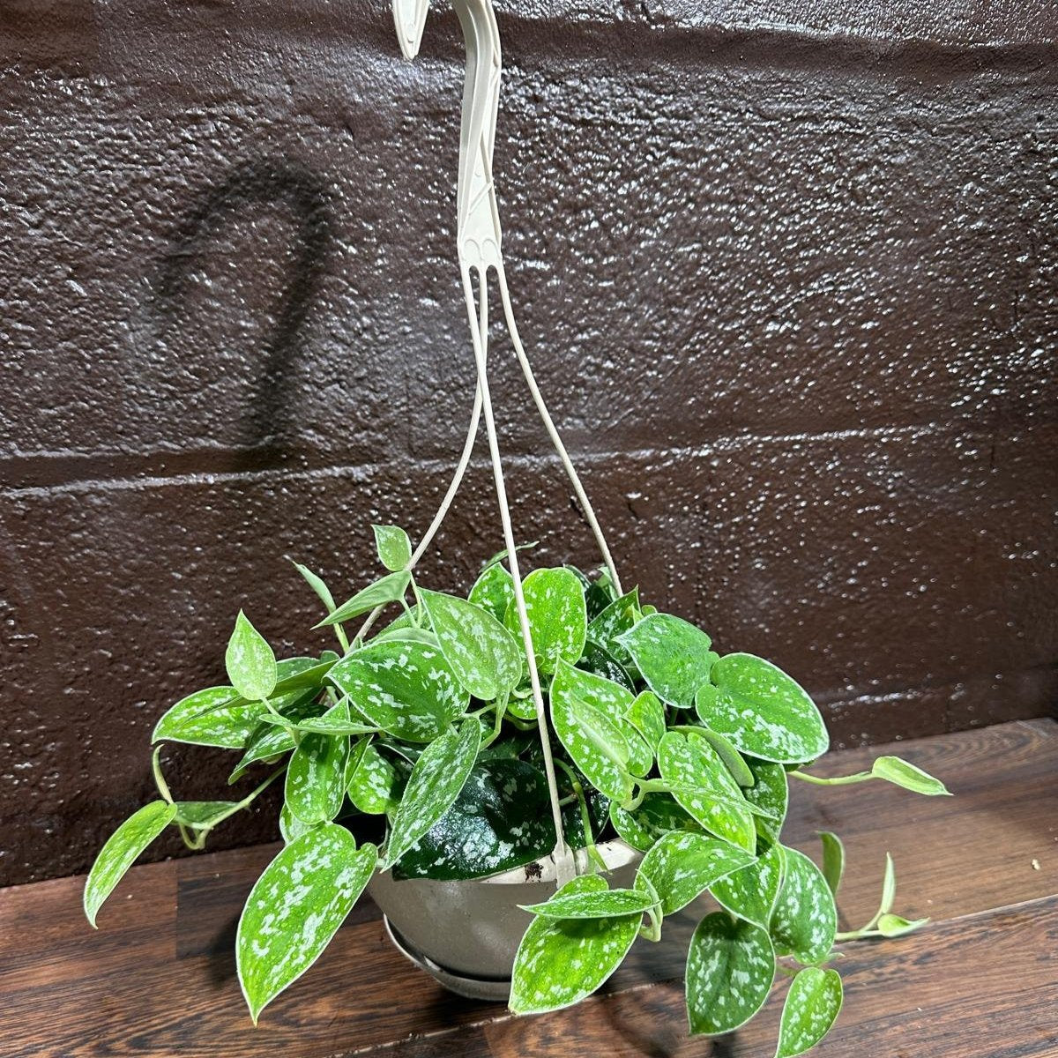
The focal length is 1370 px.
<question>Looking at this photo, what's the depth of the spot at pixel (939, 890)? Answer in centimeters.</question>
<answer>Roughly 83.7 cm.</answer>
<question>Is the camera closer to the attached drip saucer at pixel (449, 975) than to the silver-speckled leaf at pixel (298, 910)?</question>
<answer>No</answer>
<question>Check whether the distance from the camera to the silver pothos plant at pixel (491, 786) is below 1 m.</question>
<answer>Yes</answer>
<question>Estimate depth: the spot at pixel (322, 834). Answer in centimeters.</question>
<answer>It's about 62.8 cm away.</answer>
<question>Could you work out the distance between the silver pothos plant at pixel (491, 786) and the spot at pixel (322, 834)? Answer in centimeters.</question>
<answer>Approximately 8.1 cm.</answer>
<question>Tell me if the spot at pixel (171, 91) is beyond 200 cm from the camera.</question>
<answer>No</answer>
